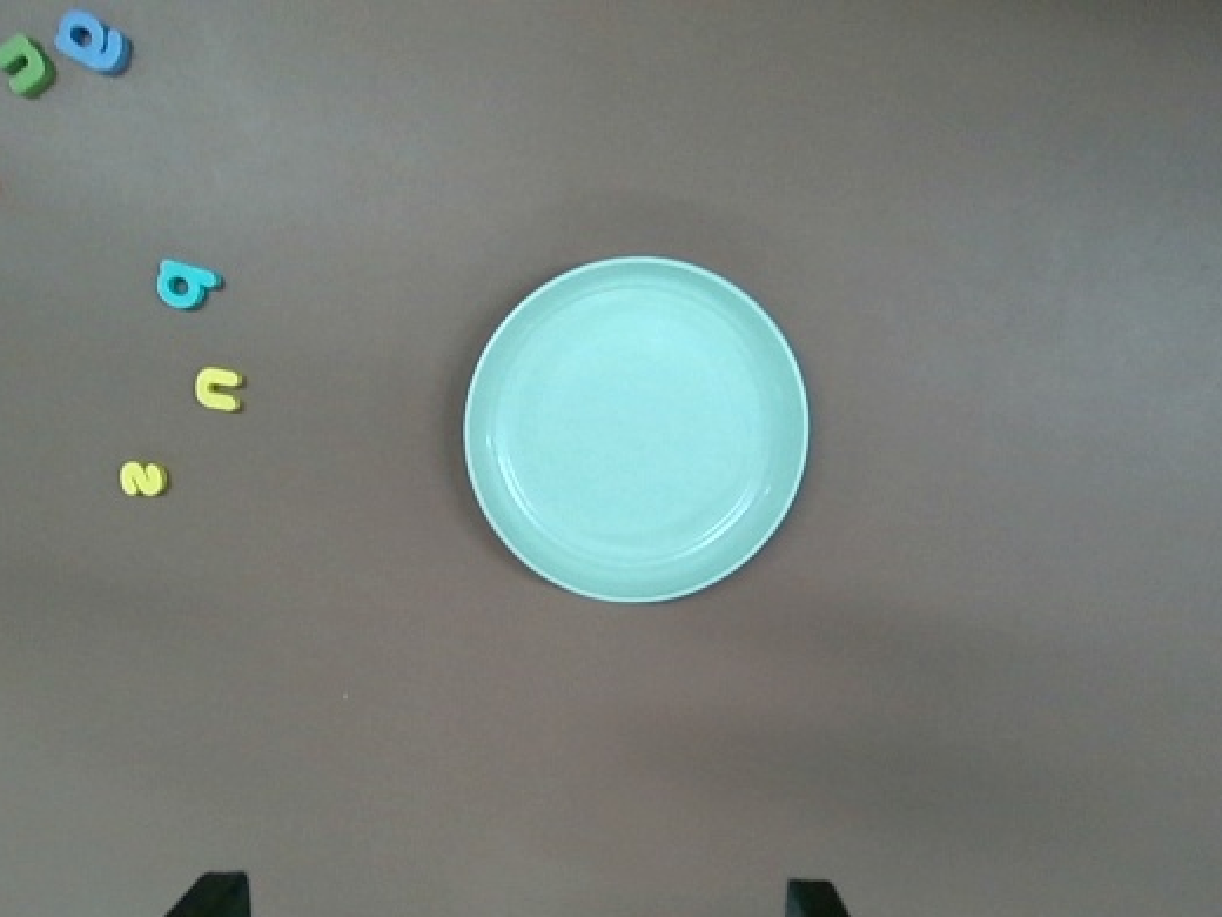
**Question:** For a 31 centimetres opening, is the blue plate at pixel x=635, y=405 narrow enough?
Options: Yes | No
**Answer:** Yes

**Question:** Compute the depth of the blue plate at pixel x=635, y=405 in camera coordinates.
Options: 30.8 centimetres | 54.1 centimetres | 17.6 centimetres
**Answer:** 54.1 centimetres

